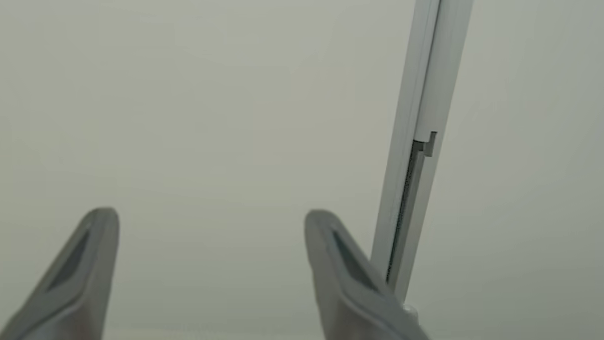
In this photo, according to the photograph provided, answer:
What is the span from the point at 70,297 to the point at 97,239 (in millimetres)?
15

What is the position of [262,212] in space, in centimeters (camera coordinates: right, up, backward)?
(-5.4, -6.0, -67.1)

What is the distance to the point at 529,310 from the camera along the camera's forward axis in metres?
0.78

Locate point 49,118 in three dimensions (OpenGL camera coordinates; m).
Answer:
(-0.322, 0.066, -0.593)

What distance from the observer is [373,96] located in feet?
2.15

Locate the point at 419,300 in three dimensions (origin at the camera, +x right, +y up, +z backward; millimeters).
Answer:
(171, -195, -748)

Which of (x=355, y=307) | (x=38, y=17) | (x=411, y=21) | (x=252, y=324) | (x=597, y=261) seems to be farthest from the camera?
(x=597, y=261)

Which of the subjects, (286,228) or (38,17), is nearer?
(38,17)

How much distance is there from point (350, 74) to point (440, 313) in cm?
38.3

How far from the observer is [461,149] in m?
0.69

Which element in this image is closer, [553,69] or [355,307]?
[355,307]

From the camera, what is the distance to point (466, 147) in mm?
694

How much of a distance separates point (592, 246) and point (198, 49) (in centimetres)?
62.2

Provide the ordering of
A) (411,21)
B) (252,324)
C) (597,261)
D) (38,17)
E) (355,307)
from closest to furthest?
(355,307) < (38,17) < (411,21) < (252,324) < (597,261)

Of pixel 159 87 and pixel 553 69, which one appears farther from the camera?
pixel 553 69

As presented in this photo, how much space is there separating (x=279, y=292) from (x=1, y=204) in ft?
1.33

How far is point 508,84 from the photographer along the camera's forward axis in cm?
67.9

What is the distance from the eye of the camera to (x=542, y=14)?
0.66 metres

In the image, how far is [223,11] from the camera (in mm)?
598

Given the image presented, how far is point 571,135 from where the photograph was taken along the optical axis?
71.1cm

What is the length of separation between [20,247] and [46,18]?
0.31m

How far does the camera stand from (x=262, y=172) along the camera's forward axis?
2.156ft

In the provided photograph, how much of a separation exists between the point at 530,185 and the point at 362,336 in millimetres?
714
